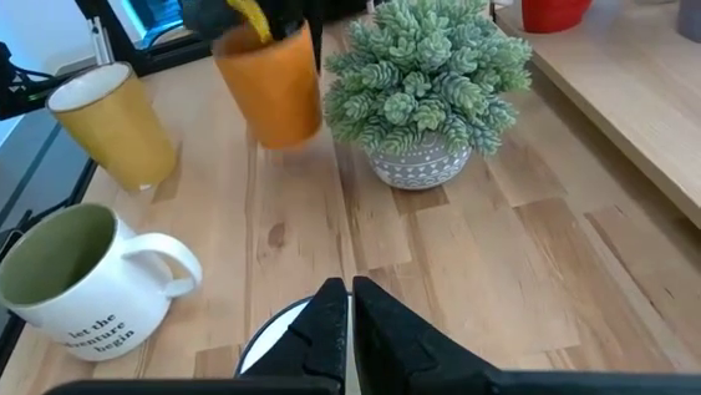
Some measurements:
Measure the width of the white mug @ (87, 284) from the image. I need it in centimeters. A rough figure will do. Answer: 13 cm
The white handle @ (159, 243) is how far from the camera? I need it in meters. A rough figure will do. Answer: 0.28 m
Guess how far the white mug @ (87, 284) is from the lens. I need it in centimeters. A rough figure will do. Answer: 27 cm
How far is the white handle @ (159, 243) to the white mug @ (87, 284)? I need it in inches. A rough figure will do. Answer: 2 in
